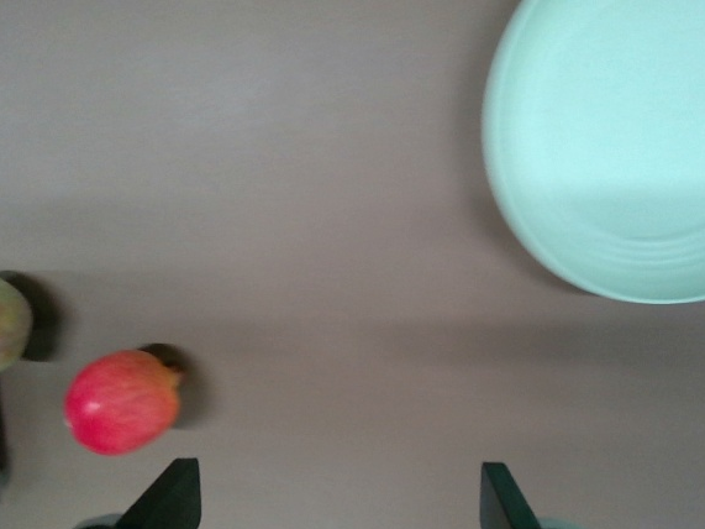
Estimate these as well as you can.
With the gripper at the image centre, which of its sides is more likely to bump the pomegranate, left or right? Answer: Left
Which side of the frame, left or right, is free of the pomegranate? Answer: Right
